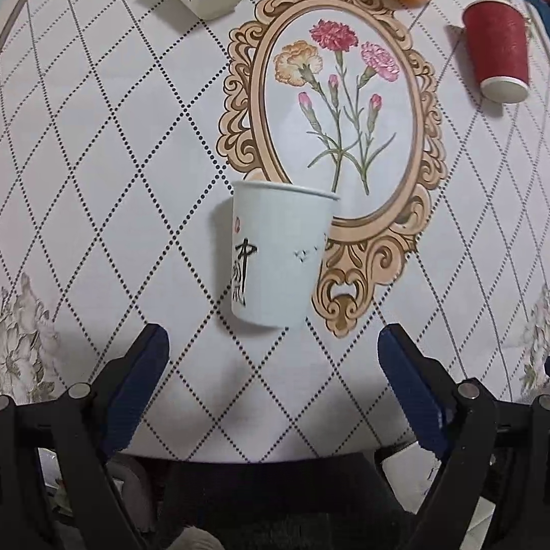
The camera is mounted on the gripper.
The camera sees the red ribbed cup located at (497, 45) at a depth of 21.7 cm.
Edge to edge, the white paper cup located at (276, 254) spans 5.6 cm.
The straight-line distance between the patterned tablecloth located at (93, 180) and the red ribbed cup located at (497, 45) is 42.5 cm.
